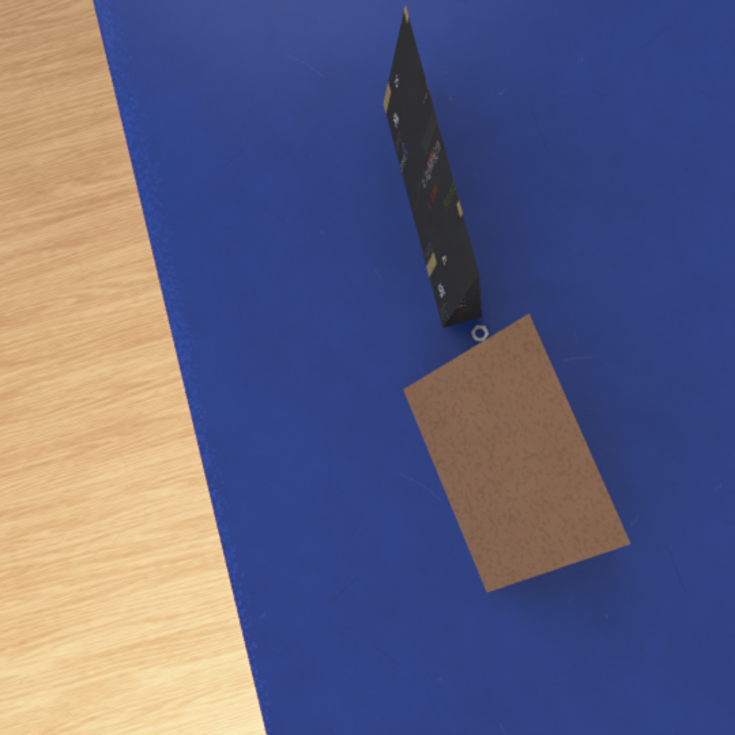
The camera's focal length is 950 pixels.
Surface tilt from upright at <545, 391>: 47°
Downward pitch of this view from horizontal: 79°
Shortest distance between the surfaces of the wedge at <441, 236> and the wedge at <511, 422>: 2 centimeters
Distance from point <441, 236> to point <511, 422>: 12 centimeters
